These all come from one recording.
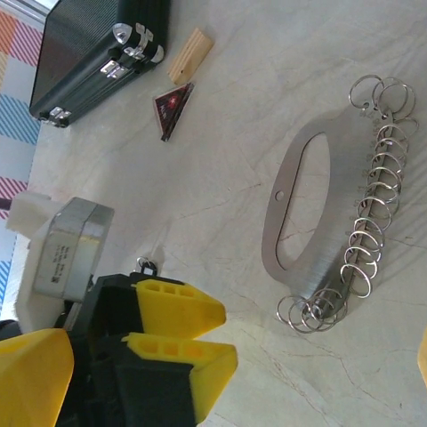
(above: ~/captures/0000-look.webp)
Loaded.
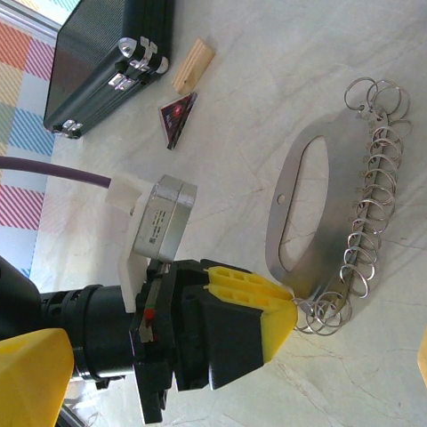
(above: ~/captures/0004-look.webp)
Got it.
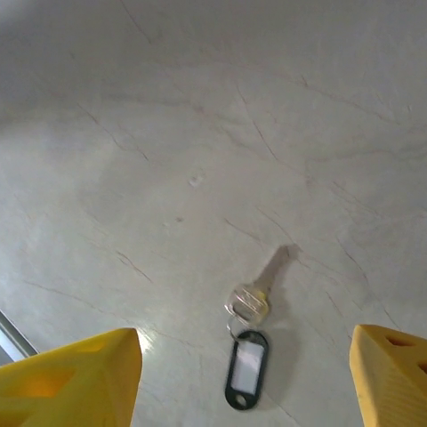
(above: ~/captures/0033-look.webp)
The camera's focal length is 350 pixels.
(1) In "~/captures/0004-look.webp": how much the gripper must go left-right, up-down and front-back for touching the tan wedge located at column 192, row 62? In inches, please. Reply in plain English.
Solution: That's 2.1 inches left, 2.1 inches up and 13.9 inches forward.
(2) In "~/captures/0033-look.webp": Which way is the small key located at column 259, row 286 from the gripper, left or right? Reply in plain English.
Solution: Right, that's it.
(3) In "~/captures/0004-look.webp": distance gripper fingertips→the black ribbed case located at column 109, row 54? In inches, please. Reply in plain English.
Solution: Something like 17.2 inches.
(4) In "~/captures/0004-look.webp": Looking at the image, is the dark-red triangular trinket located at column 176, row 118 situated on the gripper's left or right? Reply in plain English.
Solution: Left for the dark-red triangular trinket located at column 176, row 118.
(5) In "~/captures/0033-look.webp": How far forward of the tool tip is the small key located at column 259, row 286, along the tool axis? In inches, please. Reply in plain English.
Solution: 4.1 inches ahead.
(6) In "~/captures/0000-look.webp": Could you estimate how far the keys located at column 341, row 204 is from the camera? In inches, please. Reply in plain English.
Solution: About 9.3 inches.
